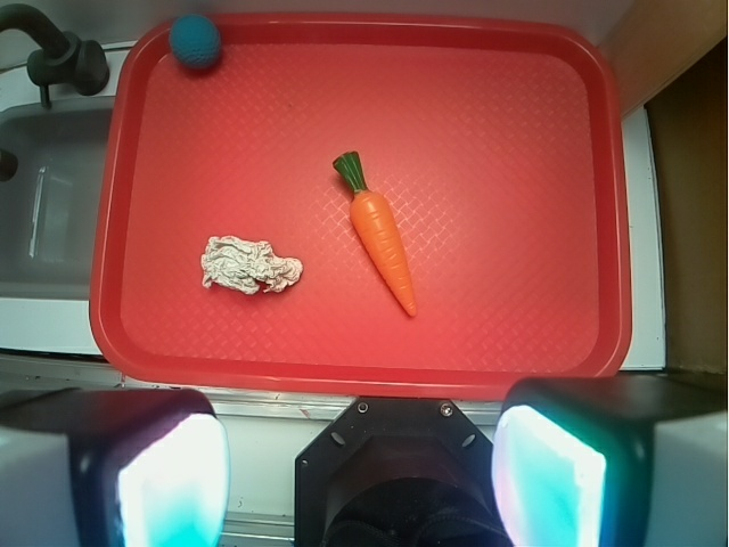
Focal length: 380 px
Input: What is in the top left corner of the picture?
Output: It is a dark faucet.
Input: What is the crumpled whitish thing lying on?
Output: The red tray.
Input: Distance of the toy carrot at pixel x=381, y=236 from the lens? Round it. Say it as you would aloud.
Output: twenty-eight centimetres
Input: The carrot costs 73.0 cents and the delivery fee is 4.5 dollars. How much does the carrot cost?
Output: 73.0 cents
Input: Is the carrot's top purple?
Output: No, the carrot's top is green.
